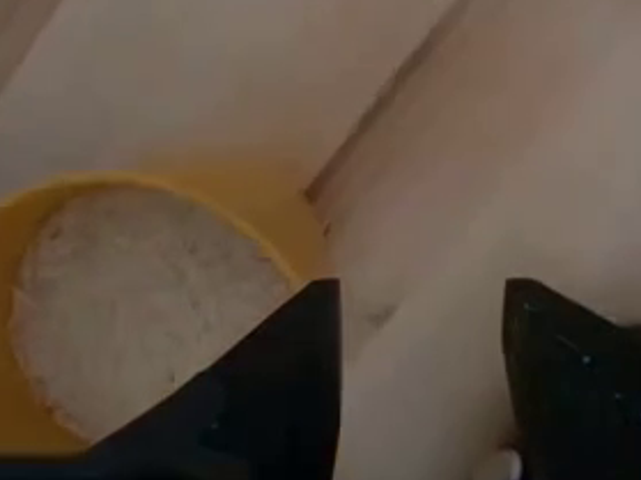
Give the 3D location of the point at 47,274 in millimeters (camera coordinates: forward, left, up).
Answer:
(229, 82, -10)

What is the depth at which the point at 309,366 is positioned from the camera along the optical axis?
0.258ft

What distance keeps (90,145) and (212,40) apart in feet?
0.16

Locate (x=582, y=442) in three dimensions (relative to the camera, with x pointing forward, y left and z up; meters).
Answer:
(0.076, -0.027, -0.021)

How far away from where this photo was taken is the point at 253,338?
0.09 meters

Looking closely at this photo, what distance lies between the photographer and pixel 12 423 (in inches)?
8.99

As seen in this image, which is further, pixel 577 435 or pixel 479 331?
pixel 479 331

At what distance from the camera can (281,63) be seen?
0.22 m

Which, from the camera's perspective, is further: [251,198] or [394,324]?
[394,324]

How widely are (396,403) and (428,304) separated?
36mm

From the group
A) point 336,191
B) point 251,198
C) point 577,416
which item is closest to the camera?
point 577,416

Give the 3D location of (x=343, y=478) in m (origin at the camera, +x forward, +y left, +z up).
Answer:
(0.259, -0.008, -0.081)

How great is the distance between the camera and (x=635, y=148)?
0.731ft

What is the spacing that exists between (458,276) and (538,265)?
0.085 feet

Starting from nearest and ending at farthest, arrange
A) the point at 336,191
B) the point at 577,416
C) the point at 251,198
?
the point at 577,416 < the point at 251,198 < the point at 336,191

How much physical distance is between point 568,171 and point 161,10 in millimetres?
133

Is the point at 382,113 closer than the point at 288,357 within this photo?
No

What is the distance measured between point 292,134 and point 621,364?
163 millimetres

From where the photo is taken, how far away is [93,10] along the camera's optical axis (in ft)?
0.72

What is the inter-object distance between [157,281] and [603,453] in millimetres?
175

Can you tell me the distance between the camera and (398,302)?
24.1cm

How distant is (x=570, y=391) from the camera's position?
79 mm

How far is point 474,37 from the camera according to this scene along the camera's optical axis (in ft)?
0.71
